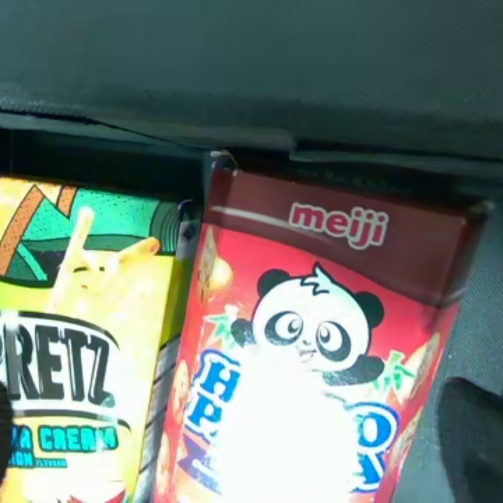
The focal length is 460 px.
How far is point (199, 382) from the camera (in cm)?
12.8
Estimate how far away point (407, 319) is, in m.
0.110
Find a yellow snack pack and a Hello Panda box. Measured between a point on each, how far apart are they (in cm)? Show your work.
Yellow snack pack: pixel (74, 267), depth ≈ 14.5 cm
Hello Panda box: pixel (331, 266), depth ≈ 11.2 cm
Offset across the image ≈ 7.4 cm
Depth offset = 14.5 − 11.2 = 3.3 cm
Total distance = √(offset across the image² + depth offset²) = √(7.4² + 3.3²) = 8.1 cm
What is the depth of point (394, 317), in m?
0.110
